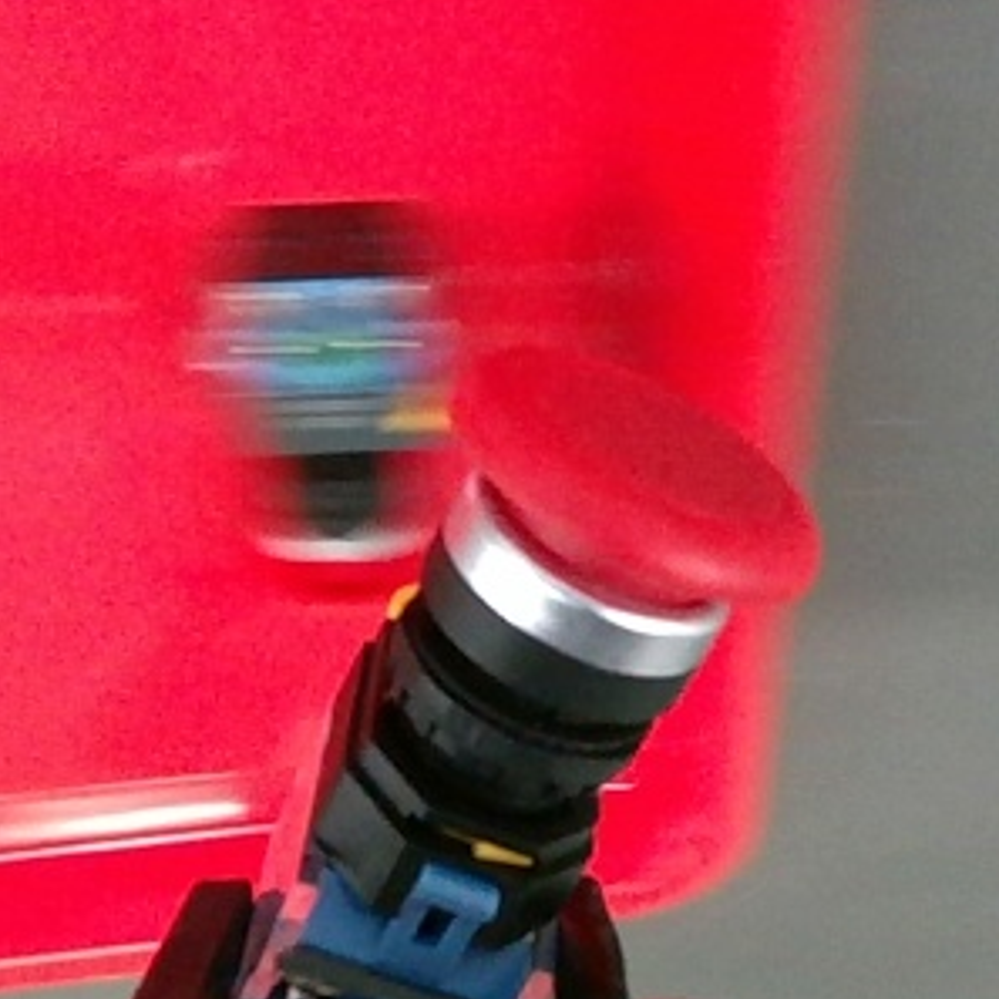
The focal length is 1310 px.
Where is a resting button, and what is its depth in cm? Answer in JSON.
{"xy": [331, 368], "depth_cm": 23.7}
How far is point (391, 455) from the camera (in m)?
0.252
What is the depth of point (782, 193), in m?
0.222
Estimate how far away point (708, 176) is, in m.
0.232
